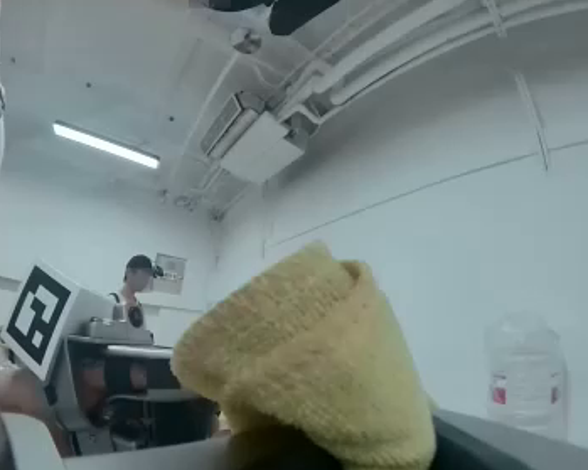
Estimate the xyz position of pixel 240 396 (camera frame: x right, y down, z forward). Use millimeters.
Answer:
(-19, 48, 72)

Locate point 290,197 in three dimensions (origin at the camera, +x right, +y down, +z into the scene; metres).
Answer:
(-0.038, -0.360, 2.604)

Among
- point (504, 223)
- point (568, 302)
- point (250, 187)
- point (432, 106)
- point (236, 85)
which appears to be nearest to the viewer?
point (568, 302)

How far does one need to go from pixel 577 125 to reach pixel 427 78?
1113 mm

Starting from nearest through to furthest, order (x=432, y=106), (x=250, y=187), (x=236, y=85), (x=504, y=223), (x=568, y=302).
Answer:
(x=568, y=302), (x=504, y=223), (x=432, y=106), (x=236, y=85), (x=250, y=187)

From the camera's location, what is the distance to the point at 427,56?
46.39 inches

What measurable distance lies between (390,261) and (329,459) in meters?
1.40

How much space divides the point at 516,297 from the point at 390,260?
720mm

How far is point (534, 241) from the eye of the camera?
733 mm

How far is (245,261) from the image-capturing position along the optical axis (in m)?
3.13

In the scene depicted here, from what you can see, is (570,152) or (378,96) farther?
(378,96)

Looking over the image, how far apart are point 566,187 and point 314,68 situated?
1.77 meters

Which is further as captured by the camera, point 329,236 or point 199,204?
point 199,204

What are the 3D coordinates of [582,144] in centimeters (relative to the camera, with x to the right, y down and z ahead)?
(116.8, -49.1, 64.6)

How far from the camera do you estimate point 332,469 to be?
0.219 ft

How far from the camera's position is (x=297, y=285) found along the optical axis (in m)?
0.07

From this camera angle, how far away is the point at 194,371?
0.08m

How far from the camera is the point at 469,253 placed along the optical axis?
97.4cm

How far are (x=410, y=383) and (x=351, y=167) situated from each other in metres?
1.99

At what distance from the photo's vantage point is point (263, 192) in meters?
3.17

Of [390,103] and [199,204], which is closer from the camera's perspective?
[390,103]

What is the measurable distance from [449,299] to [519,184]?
2.105 ft

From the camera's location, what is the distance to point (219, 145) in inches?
97.22
